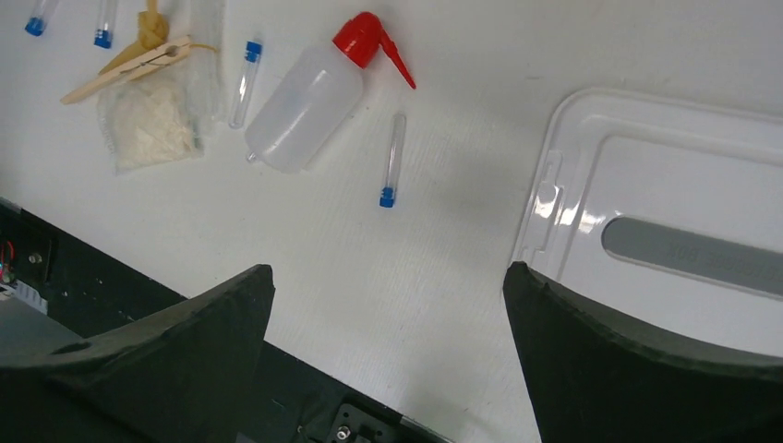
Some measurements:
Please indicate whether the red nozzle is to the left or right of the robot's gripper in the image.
left
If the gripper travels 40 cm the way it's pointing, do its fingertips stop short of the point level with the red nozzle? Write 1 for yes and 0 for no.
0
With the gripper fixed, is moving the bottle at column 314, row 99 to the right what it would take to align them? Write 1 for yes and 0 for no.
1
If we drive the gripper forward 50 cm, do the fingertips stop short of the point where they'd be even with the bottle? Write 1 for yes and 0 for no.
0
